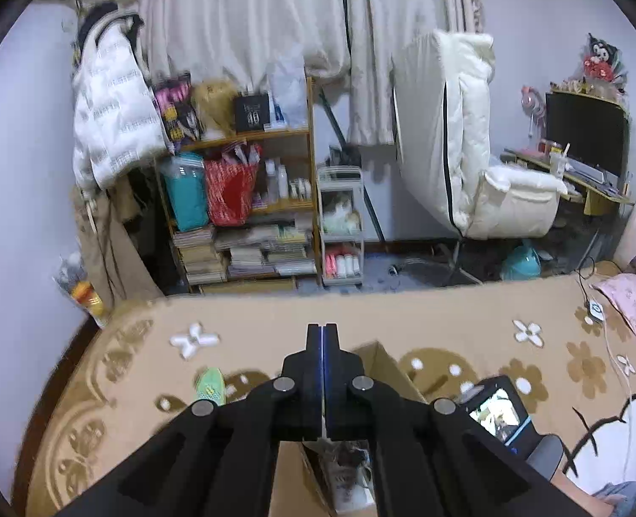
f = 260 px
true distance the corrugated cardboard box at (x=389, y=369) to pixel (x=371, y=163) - 47.2 inches
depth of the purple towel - no purple towel in view
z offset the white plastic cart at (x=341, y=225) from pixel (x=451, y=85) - 22.9 inches
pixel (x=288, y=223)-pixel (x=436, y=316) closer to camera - pixel (x=436, y=316)
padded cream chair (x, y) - (x=473, y=158)
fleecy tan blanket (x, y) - (x=283, y=323)
